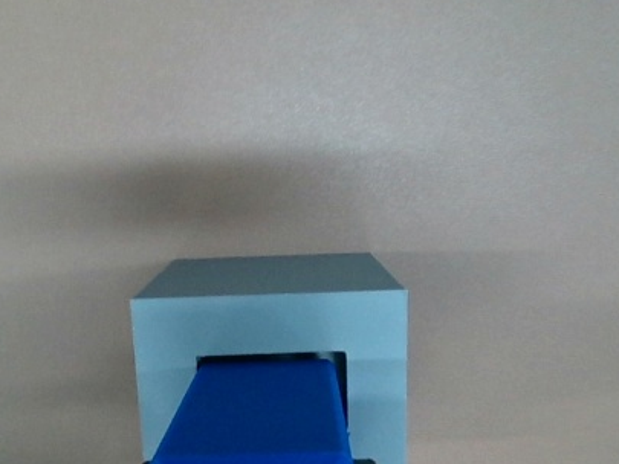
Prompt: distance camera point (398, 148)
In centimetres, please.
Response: Point (398, 148) sits about 26.3 cm away.

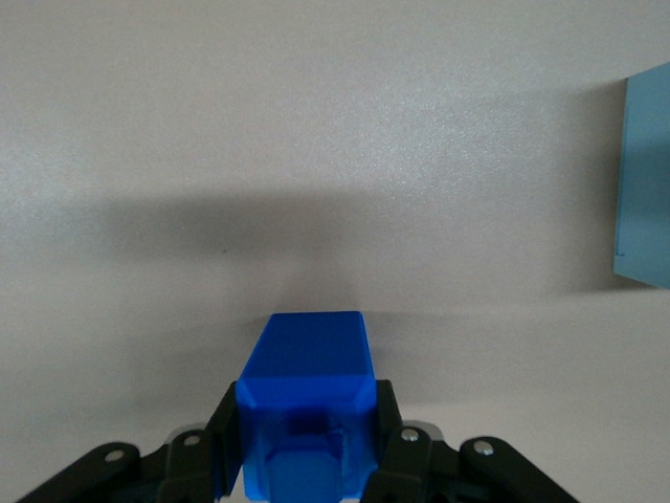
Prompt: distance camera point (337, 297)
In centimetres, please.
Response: Point (337, 297) sits about 19.4 cm away.

